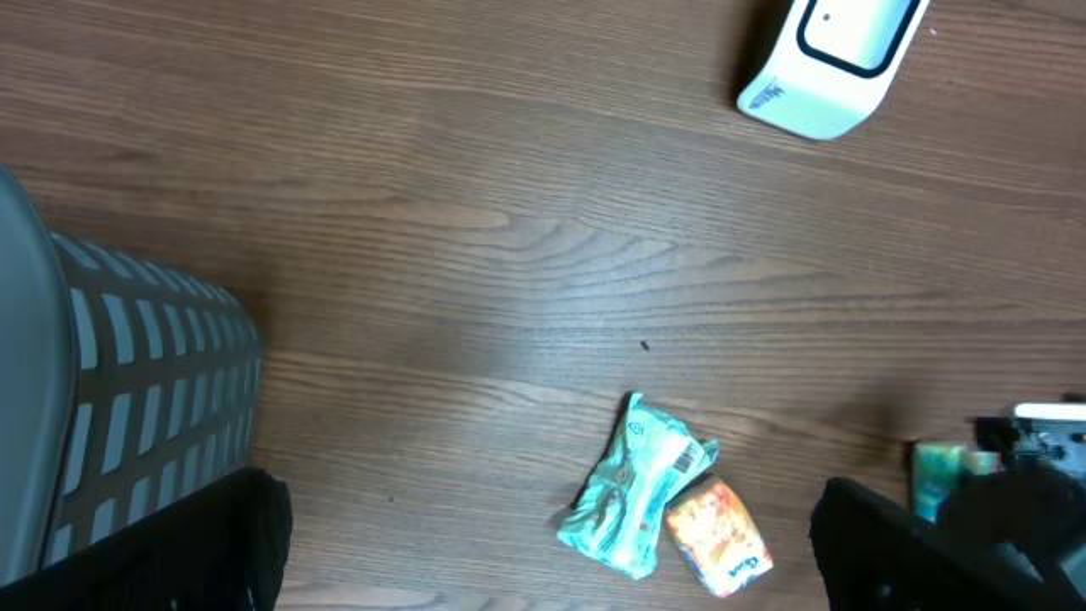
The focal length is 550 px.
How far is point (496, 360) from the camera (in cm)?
40.9
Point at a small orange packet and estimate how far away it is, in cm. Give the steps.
Pixel: (710, 525)
Opposite edges: (686, 556), (750, 517)
Apparent size = sqrt((750 - 686)**2 + (556 - 517)**2) = 75 px
Actual size ~ 5.5 cm
Depth = focal length * actual size / apparent size = 550 * 5.5 / 75 = 40.3 cm
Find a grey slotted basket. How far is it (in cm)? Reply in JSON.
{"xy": [167, 338], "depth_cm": 22.0}
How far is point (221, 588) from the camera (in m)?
0.082
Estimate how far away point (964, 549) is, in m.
0.068
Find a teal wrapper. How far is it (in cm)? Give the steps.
Pixel: (657, 457)
Opposite edges: (599, 559), (677, 421)
Apparent size = sqrt((677 - 599)**2 + (559 - 421)**2) = 159 px
Actual size ~ 11.0 cm
Depth = focal length * actual size / apparent size = 550 * 11.0 / 159 = 38.1 cm
